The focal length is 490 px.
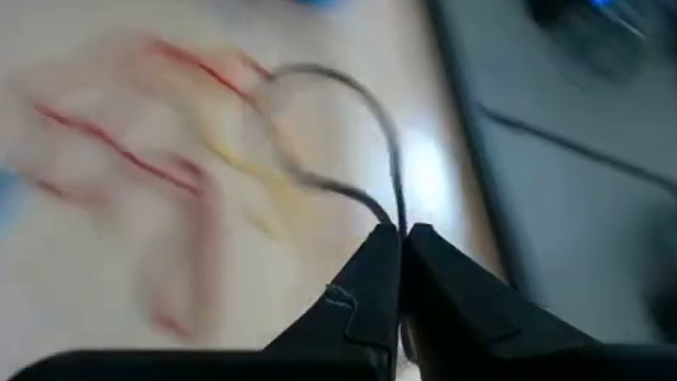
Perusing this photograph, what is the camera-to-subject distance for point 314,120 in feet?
1.093

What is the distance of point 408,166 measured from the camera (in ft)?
1.208

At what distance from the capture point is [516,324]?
6.3 cm

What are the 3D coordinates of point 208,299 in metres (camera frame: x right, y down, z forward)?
(-0.063, 0.053, 0.242)

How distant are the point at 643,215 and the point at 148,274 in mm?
2926

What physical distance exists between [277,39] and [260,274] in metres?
0.173

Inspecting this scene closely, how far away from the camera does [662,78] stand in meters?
3.436

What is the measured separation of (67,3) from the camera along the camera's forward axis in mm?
265

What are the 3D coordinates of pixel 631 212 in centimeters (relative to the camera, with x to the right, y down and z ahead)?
(155.5, 12.0, 249.3)

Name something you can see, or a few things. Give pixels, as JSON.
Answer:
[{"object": "thin dark rubber band", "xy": [344, 141]}]

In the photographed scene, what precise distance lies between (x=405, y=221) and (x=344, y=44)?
0.153 m

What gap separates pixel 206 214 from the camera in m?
0.261

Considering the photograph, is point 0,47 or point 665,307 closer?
point 0,47

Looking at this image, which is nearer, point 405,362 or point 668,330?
point 405,362

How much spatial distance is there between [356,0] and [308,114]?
5.96 inches

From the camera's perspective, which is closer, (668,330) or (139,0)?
(139,0)

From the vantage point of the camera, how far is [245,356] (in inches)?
1.43

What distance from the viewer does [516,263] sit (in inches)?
14.56
